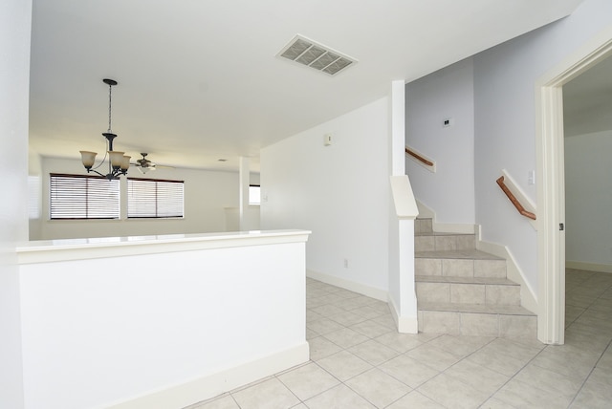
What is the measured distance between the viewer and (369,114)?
11.1 feet

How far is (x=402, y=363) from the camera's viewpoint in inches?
77.4

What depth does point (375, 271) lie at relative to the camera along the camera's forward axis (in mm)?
3363

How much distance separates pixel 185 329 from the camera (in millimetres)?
1550

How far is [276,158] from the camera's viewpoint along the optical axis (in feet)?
17.3

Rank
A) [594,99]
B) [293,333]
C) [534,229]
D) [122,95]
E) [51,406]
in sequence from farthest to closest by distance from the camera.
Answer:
[594,99]
[122,95]
[534,229]
[293,333]
[51,406]

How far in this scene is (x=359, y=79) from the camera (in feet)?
8.93

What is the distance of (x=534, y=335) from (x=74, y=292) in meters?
3.12

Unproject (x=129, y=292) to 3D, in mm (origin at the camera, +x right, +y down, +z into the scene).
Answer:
(-868, 435, 1395)

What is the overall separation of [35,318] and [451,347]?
8.34 ft

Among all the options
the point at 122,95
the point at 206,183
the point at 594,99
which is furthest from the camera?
the point at 206,183

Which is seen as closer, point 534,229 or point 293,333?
point 293,333

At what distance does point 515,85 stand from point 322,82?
5.79 feet

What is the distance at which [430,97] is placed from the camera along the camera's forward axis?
3918 millimetres

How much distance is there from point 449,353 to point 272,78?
9.01ft

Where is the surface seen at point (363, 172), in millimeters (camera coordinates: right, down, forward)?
(709, -392, 3471)

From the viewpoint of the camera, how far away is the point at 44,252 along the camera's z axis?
1195 mm

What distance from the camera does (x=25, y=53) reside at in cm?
118

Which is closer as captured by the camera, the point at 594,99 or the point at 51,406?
the point at 51,406

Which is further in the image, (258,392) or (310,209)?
(310,209)

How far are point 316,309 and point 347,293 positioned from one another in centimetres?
65

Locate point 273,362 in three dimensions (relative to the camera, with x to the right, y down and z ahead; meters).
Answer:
(-0.22, 1.03, 1.85)

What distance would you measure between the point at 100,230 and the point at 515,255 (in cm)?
813
